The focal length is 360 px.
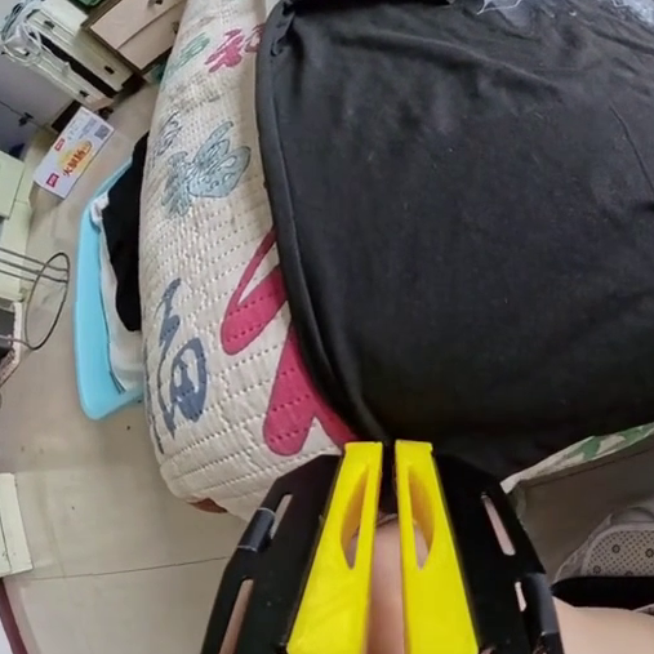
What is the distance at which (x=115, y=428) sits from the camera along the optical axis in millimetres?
1013

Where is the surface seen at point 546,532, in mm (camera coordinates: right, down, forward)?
(428, 380, 534)

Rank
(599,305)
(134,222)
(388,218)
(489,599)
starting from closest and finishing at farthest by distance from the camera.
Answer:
(489,599) → (599,305) → (388,218) → (134,222)

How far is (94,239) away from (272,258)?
2.852ft

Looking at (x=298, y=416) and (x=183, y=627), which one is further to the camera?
(x=183, y=627)

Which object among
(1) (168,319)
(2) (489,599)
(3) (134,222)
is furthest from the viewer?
(3) (134,222)

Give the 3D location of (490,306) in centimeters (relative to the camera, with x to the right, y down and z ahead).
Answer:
(7.4, -1.2, 15.7)

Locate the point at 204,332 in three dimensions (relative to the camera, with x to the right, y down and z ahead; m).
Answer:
(-0.075, 0.000, 0.221)

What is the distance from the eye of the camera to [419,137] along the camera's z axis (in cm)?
19.8

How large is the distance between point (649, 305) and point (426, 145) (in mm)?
146

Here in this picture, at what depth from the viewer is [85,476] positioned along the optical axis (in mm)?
1011

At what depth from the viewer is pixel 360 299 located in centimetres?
17.7

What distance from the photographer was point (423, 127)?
200 mm

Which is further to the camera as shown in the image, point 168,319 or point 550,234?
point 168,319

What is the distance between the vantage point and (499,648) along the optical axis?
42mm

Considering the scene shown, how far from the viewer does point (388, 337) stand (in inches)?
6.60

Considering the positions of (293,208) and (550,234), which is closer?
(550,234)

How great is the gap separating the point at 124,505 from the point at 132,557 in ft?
0.537

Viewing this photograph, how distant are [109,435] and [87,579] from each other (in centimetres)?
54.1

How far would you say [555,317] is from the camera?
148 mm

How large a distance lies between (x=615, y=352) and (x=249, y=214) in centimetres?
23.2

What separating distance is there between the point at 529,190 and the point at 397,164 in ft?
0.234

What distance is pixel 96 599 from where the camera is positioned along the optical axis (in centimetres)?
88.3
